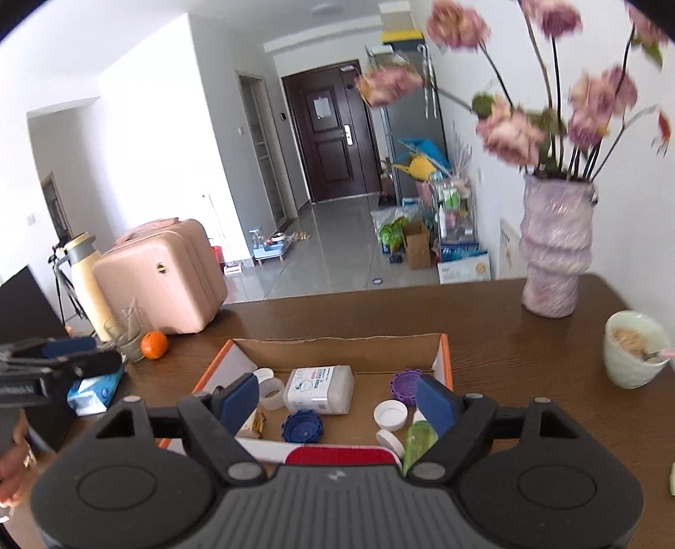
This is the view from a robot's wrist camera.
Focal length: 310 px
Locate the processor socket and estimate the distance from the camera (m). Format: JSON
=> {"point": null, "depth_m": null}
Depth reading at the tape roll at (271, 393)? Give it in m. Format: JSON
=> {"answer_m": 0.440}
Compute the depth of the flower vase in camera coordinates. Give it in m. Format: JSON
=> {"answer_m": 0.389}
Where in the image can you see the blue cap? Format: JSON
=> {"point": [302, 425]}
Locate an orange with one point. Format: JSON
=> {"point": [154, 344]}
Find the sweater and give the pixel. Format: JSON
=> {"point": null}
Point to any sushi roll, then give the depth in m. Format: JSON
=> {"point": null, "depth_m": null}
